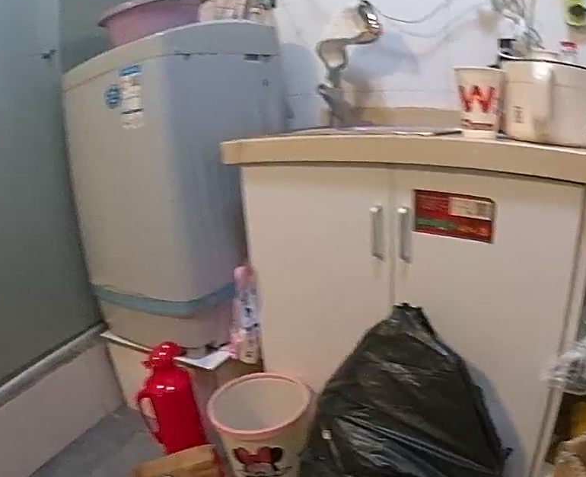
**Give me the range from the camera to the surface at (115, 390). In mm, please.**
1430

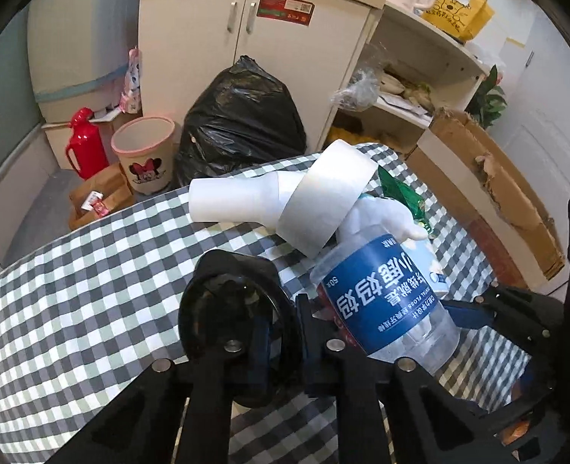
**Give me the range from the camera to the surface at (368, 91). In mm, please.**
572

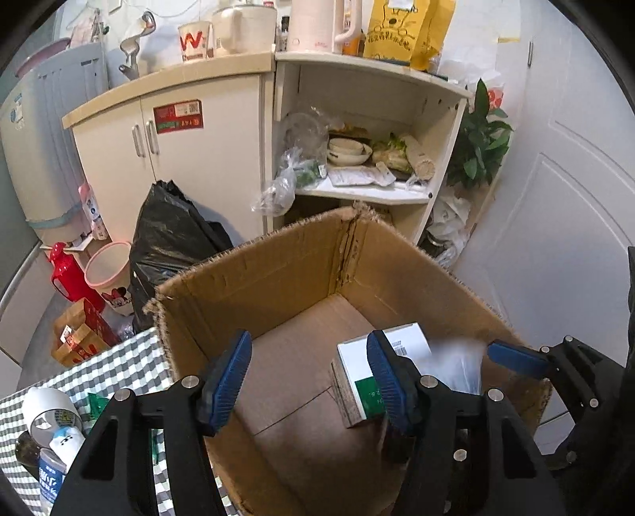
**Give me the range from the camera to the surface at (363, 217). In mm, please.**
251

